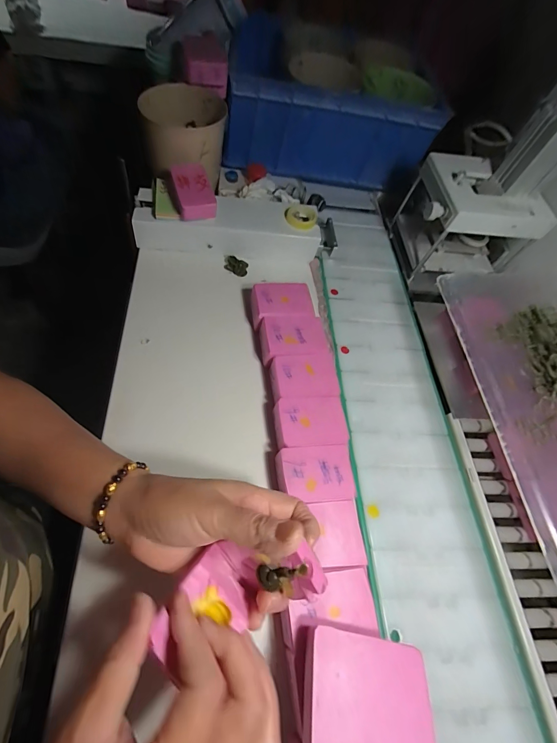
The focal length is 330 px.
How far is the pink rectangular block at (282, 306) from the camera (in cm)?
41.7
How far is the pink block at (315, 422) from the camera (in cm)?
34.7
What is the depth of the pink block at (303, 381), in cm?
37.2
